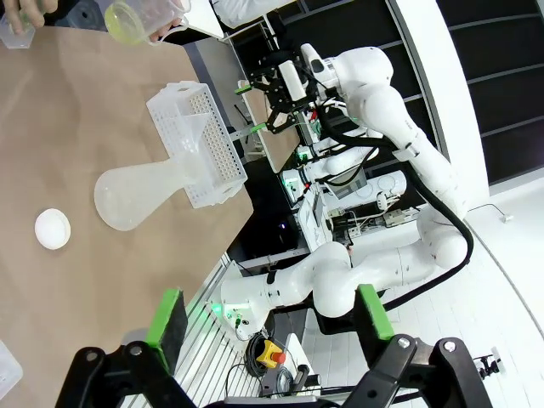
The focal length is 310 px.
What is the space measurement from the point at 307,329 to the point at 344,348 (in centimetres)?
60.1

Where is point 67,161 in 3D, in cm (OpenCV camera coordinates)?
(-30.6, -7.2, 38.8)

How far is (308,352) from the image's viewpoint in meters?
3.067

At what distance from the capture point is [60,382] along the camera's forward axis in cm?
27.0

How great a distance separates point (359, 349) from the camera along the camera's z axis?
281.1cm

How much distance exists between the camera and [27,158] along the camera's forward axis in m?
0.318

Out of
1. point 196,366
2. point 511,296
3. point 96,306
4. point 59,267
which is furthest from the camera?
point 511,296

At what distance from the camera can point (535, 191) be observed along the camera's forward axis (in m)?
3.622

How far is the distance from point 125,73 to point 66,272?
44.2 cm

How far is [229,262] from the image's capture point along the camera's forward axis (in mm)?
1029

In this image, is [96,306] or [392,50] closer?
[96,306]

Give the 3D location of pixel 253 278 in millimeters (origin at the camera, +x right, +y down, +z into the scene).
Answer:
(-52, 208, 912)

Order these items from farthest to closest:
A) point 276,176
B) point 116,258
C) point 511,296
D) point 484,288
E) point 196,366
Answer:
point 484,288, point 511,296, point 276,176, point 196,366, point 116,258

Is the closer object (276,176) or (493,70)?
(276,176)

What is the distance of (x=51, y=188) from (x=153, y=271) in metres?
0.232

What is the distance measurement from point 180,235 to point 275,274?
1.190 ft

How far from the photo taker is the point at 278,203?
77.11 inches

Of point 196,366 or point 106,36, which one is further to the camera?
point 196,366

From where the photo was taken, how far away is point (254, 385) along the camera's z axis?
0.918 metres

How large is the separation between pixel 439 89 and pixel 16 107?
4.811m

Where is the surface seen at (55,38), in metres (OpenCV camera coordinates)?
(-0.380, -0.301, 0.385)

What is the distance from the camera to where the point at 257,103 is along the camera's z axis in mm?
1860

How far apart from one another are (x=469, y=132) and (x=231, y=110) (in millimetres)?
3544
